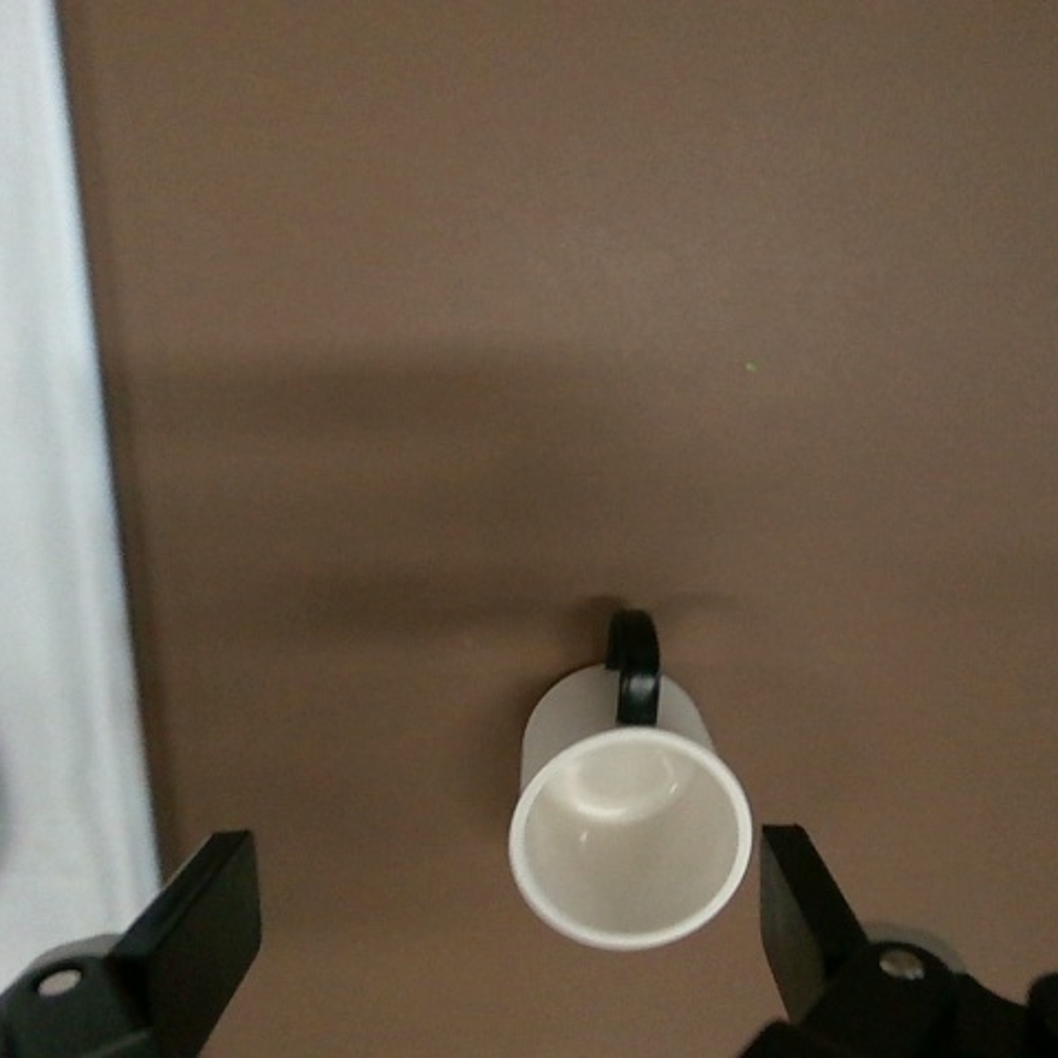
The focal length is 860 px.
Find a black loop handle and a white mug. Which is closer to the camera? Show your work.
Black loop handle: pixel (631, 627), depth ≈ 36.2 cm
White mug: pixel (631, 825), depth ≈ 41.7 cm
Comparison: 36.2 < 41.7
Closer: black loop handle
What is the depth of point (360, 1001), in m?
0.44
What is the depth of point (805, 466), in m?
0.39
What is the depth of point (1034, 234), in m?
0.37
